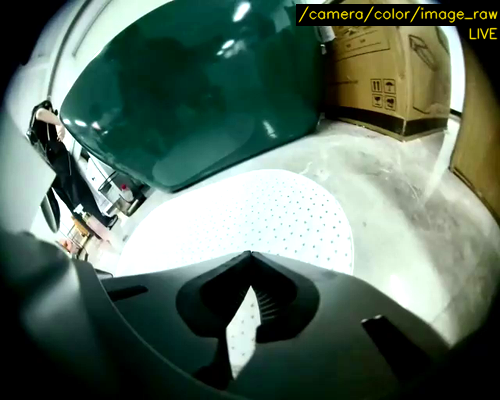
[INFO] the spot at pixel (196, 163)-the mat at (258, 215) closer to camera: the mat at (258, 215)
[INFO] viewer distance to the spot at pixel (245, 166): 38.0 cm
